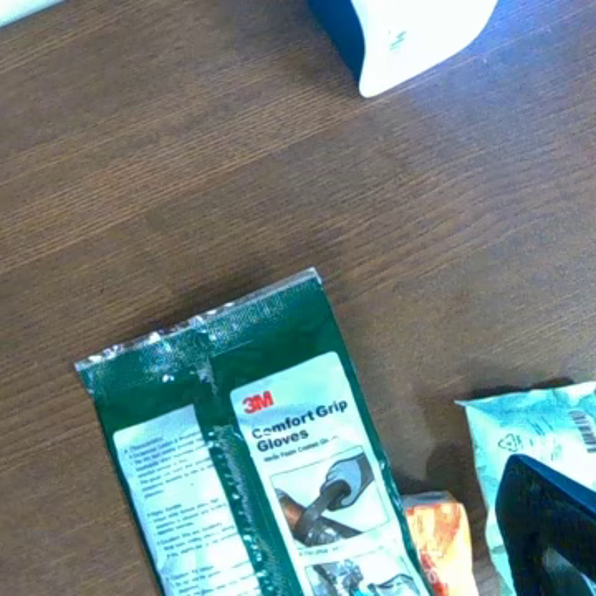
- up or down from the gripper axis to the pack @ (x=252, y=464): down
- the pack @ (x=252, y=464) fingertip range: 18 centimeters
